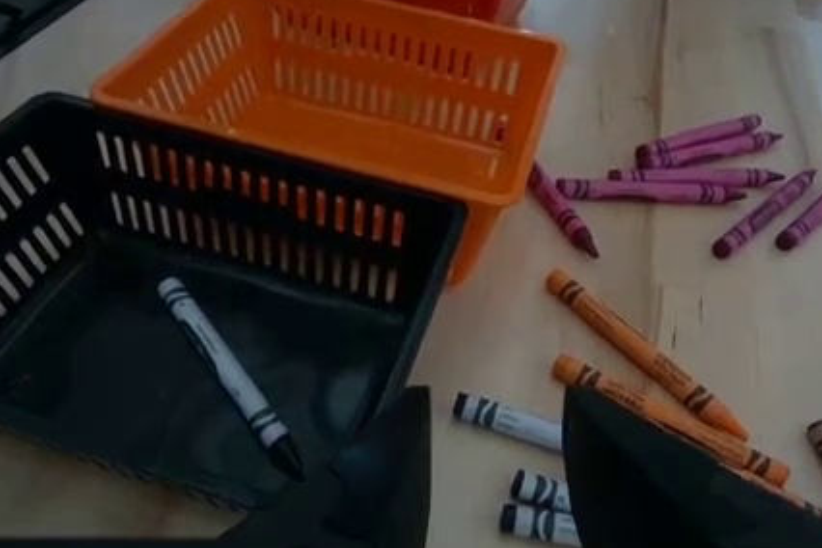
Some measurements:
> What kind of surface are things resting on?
A light wooden surface
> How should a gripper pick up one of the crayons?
Grip it gently around the middle, across its narrow width, so that it doesn't snap.
> Left or right of the gripper: the black tray at (107,267)?
For the black tray at (107,267), it's left.
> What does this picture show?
A black basket with one crayon in it sits beside an orange basket, with purple, orange and black crayons lying loose nearby and dark gripper fingers in the foreground.
> what depth is the black tray at (107,267) at
(in metres) A rough figure will do.
0.23 m from the camera.
